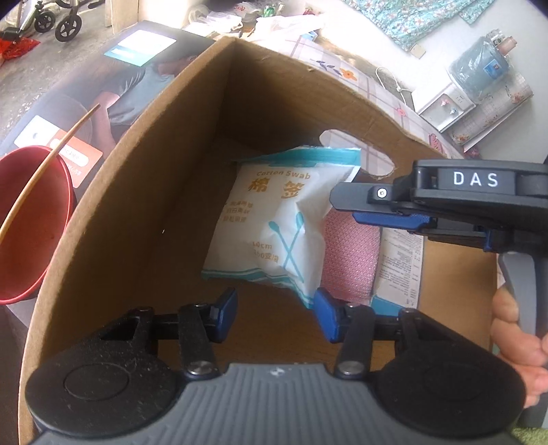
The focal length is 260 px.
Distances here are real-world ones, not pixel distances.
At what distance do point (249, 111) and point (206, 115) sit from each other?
0.045m

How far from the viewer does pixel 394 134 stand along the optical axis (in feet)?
0.623

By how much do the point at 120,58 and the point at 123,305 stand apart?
41.0cm

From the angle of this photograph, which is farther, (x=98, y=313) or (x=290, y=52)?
(x=290, y=52)

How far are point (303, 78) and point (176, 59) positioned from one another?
0.303 m

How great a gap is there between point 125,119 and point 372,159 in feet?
1.010

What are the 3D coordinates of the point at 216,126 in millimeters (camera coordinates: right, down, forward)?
(-59, -104, 227)

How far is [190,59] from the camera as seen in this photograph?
1.116 feet

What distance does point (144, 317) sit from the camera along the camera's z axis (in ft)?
0.278

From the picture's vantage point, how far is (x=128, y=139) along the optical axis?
9.9cm

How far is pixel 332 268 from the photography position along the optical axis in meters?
0.209

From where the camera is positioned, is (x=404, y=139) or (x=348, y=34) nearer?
(x=404, y=139)

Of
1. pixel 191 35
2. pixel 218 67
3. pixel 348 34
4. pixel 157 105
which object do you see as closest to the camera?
pixel 157 105

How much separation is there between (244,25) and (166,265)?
4.796 feet

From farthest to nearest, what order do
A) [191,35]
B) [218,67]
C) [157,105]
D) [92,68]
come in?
[191,35] → [92,68] → [218,67] → [157,105]

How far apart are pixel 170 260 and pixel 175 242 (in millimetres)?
16

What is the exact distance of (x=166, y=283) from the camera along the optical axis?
7.49 inches

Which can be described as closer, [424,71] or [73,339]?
[73,339]

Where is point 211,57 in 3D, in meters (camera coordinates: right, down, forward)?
(-0.042, -0.113, 0.131)

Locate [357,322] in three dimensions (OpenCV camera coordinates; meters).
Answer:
(0.029, 0.032, 0.086)

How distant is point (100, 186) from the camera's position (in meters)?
0.090

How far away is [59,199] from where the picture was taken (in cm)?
19.0

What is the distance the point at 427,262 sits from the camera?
0.251 metres
